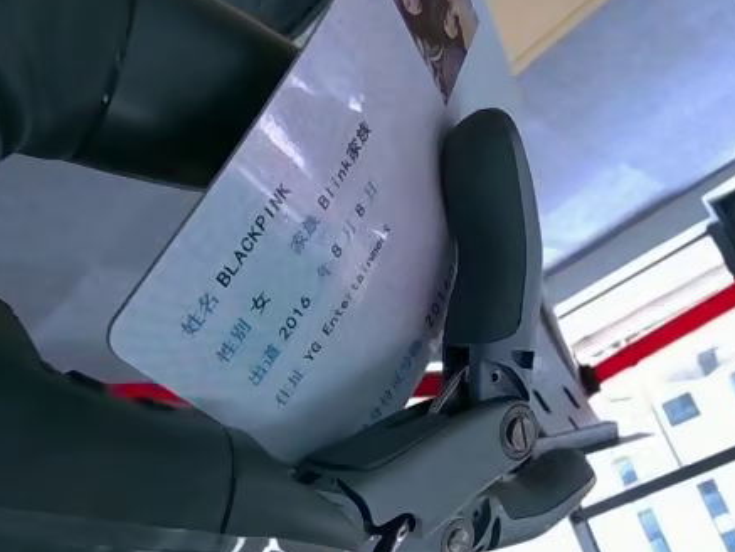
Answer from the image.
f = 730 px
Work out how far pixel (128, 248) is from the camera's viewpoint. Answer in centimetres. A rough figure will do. 225 cm from the camera.
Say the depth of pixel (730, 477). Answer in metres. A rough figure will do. Around 3.36 m.
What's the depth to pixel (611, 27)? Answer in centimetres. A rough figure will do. 202 cm from the camera.
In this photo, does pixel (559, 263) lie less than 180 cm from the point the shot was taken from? Nope
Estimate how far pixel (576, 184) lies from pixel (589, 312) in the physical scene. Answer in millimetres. Straight line: 1240 mm.
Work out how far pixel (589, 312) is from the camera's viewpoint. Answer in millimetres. Roughly 3934 mm from the viewpoint.
